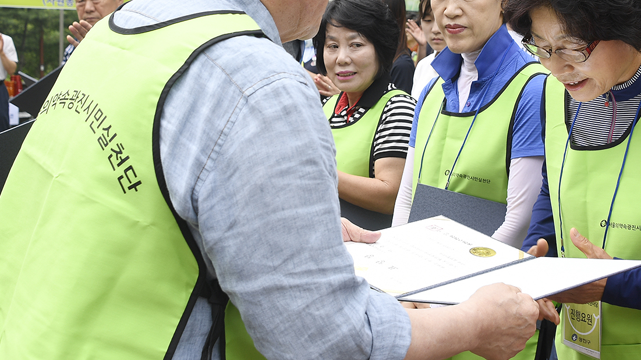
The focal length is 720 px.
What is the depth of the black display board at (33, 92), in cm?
303.5
